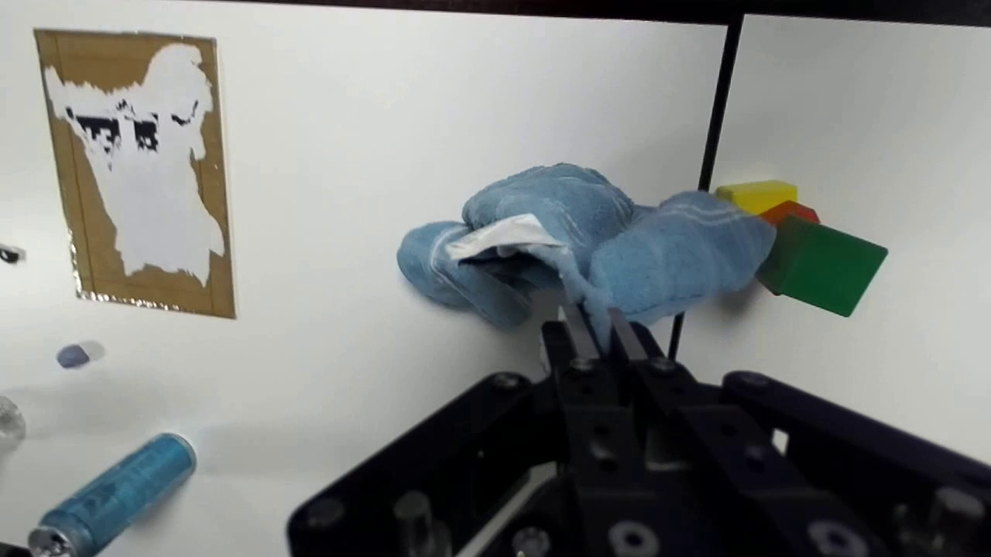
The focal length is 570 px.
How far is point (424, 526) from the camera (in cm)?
8.7
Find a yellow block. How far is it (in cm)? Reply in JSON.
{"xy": [759, 196], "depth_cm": 44.7}
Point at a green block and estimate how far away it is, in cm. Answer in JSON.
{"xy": [821, 268], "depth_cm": 36.5}
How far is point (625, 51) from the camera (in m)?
0.481
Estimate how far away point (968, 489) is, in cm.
9.3
